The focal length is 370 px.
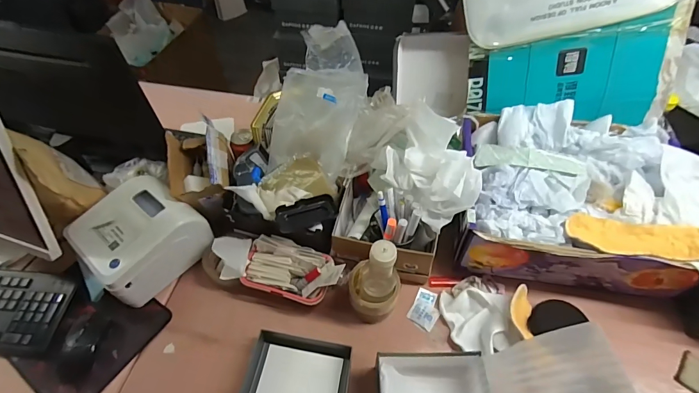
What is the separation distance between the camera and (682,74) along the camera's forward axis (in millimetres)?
895

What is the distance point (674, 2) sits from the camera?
2.056ft

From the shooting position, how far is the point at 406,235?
67.0 centimetres

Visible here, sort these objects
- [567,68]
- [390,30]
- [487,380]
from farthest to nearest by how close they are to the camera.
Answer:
[390,30] → [567,68] → [487,380]

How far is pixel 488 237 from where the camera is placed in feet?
1.99

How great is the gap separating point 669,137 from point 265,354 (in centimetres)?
84.4

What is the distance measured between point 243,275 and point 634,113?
80.7cm

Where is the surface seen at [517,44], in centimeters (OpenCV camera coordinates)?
(30.9, -28.1, 68.9)

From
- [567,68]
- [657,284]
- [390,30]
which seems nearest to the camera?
[657,284]

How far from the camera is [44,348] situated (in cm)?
62.1

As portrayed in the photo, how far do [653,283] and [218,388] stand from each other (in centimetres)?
75.1

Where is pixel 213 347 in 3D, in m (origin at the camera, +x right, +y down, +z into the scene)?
(-0.235, 0.261, 0.627)

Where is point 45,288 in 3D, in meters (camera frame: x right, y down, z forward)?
(-0.574, 0.173, 0.676)

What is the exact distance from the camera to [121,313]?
650 millimetres

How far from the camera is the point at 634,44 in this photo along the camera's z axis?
668mm

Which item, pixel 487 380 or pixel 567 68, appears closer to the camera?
pixel 487 380

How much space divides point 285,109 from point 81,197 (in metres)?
0.42

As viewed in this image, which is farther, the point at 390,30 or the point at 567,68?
the point at 390,30

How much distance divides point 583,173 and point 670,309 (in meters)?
0.28

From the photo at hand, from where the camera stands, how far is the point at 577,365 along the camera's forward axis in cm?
45.6

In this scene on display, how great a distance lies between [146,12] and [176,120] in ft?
4.06

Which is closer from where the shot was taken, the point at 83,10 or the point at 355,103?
the point at 355,103

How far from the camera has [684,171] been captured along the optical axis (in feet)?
2.00
